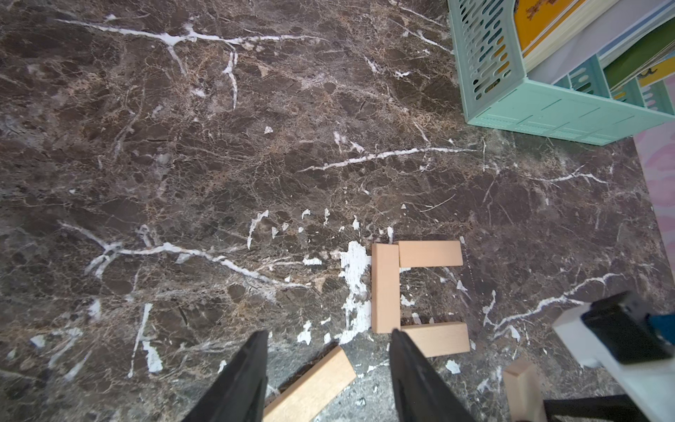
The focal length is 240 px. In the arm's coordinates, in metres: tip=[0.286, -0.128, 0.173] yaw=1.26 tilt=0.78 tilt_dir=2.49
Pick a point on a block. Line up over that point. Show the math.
Block: at (303, 400)
Going straight down, the gripper lands at: (280, 304)
Offset right in the picture ≈ 0.023 m
Offset up in the picture ≈ -0.078 m
Picture right, in the arm's axes = (cos(yaw), sin(yaw)) = (cos(1.26), sin(1.26)) = (0.306, 0.952)
Picture up, in the arm's axes = (-sin(yaw), cos(yaw)) = (-0.952, 0.306)
Move = offset right × picture right + offset up × picture up = 0.023 × (0.306, 0.952) + (-0.078) × (-0.952, 0.306) = (0.081, -0.002) m
Goal = tip + move = (0.286, -0.128) + (0.081, -0.002) = (0.367, -0.130) m
Distance to move = √(0.081² + (-0.002)²) = 0.081 m
Lined up before the move (within 0.02 m)? 0.081 ≥ 0.02, so no
